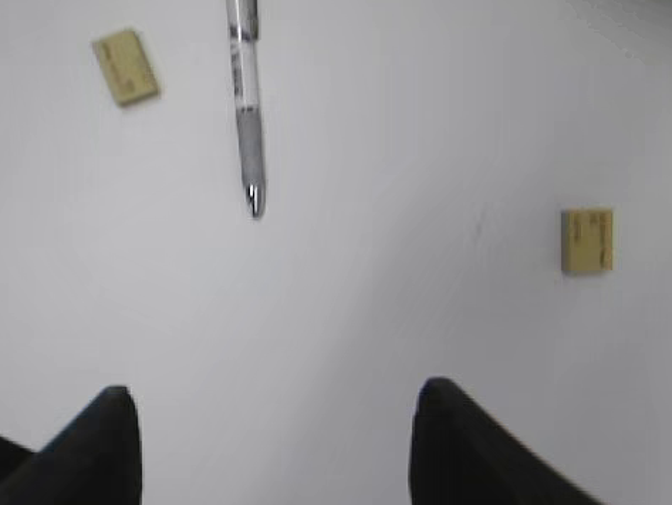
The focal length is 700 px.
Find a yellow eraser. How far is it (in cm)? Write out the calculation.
Position in the image: (121, 59)
Opposite edges: (113, 36), (138, 99)
Size in the image = √((138 - 113)² + (99 - 36)²) = 68 px
Real size ≈ 3.1 cm
Distance from the camera = focal length × real size / size in the image = 700 × 3.1 / 68 = 31.9 cm
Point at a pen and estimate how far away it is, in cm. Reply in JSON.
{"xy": [247, 32], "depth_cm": 32.8}
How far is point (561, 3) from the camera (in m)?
0.333
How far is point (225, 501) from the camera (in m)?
0.366
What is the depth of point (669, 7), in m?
0.333
